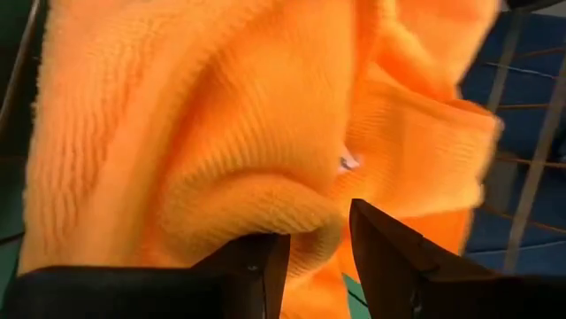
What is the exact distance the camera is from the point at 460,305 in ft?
0.147

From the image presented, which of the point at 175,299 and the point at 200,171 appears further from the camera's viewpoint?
the point at 200,171

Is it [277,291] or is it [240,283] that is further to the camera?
[277,291]

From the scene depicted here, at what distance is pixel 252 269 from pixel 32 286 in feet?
0.111

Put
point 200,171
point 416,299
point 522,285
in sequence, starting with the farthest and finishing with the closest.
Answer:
point 200,171 → point 416,299 → point 522,285

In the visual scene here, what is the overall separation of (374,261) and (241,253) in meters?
0.038

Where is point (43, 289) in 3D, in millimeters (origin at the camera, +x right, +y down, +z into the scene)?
(-31, 16, 36)

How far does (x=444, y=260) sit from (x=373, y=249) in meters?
0.020

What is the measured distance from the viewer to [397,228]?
0.078 meters

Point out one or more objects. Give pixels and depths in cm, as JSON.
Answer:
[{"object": "orange towel", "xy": [292, 222], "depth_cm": 8.1}]

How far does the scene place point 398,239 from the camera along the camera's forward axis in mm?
71

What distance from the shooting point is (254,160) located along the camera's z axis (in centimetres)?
8.6

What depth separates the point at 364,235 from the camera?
8.5 centimetres

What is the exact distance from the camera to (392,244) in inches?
2.70

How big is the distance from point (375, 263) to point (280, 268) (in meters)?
0.026

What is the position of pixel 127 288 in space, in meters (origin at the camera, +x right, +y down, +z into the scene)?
(-0.020, 0.016, 0.036)

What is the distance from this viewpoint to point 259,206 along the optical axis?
79 millimetres

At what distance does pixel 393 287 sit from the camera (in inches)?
2.65
